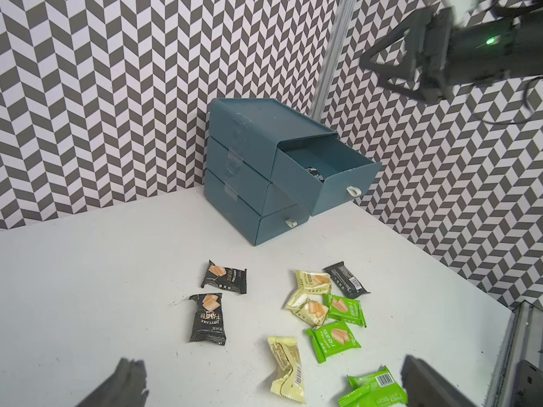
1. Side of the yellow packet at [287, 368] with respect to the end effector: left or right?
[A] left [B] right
B
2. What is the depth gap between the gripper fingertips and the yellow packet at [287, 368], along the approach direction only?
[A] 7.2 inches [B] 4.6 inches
A
